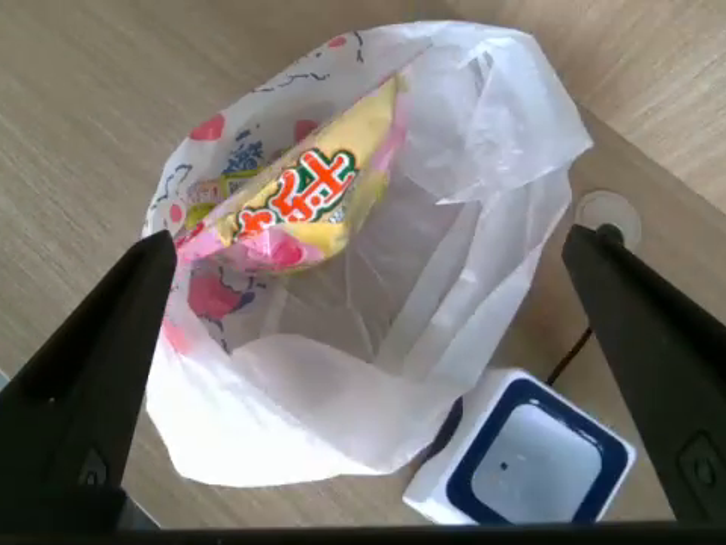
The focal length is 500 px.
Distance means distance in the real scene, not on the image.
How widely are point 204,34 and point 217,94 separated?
58 mm

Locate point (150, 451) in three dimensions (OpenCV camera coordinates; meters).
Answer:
(-0.145, 0.122, 0.323)

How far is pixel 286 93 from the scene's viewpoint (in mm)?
332

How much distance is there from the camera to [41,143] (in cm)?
35.7

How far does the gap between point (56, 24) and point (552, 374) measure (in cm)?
48.0

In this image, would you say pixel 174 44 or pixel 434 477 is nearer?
pixel 434 477

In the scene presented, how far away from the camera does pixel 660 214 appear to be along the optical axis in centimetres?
40.3

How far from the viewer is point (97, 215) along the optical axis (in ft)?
1.148

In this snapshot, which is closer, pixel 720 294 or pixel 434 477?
pixel 434 477

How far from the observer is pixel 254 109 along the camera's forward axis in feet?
1.057

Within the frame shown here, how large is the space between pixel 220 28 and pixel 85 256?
218mm

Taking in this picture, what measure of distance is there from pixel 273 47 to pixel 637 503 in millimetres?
446

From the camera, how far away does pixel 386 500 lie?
0.334 m

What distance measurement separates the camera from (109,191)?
35.6 cm

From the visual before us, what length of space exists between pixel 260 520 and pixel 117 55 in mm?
370

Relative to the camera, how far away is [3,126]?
355 millimetres

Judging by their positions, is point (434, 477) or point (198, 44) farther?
point (198, 44)

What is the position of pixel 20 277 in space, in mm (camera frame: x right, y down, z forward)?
(-244, 4, 331)

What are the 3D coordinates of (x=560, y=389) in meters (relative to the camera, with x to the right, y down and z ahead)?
(0.145, 0.087, 0.374)

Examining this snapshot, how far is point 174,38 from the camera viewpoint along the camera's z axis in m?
0.394

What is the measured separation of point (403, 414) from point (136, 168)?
10.39 inches
